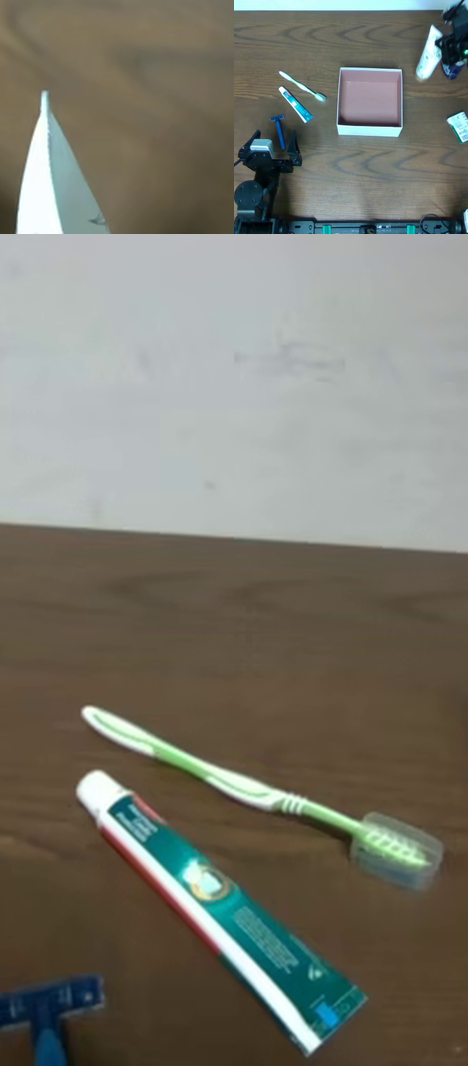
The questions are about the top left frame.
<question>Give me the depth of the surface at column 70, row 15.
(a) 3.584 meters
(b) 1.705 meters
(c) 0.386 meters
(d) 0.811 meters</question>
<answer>(c) 0.386 meters</answer>
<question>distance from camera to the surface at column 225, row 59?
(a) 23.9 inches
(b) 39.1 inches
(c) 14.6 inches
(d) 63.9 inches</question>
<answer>(c) 14.6 inches</answer>
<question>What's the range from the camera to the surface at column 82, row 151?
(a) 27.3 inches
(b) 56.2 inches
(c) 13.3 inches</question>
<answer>(c) 13.3 inches</answer>
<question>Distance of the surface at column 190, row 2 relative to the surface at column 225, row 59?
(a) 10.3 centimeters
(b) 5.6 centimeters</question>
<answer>(b) 5.6 centimeters</answer>
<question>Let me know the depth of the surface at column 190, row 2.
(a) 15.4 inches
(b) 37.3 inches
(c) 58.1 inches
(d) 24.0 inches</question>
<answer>(a) 15.4 inches</answer>
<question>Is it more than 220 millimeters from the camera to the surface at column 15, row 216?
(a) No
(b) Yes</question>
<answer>(b) Yes</answer>
